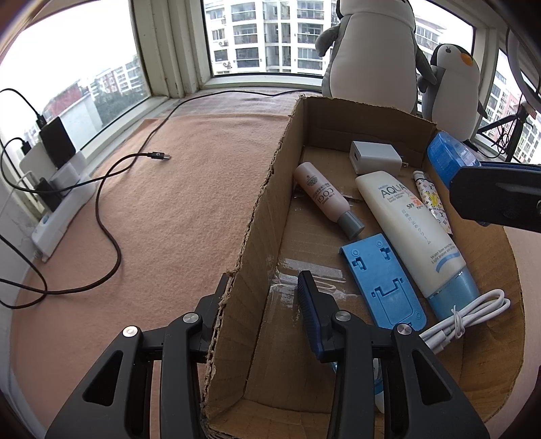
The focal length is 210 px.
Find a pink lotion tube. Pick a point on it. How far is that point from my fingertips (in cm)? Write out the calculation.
Where the fingertips would meet: pixel (266, 278), depth ≈ 13.1 cm
Pink lotion tube: pixel (329, 200), depth ≈ 14.8 cm
Ahead = object depth − fingertip depth = 14.8 − 13.1 = 1.7 cm
Right of the fingertips ≈ 4.7 cm
Down from the fingertips ≈ -5.3 cm
Straight-line distance = √(ahead² + right² + down²) = √(1.7² + 4.7² + (-5.3)²) = 7.3 cm
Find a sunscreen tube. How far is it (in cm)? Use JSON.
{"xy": [432, 259], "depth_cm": 10.1}
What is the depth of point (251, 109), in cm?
31.6
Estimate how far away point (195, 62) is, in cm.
36.2
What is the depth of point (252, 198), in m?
0.181
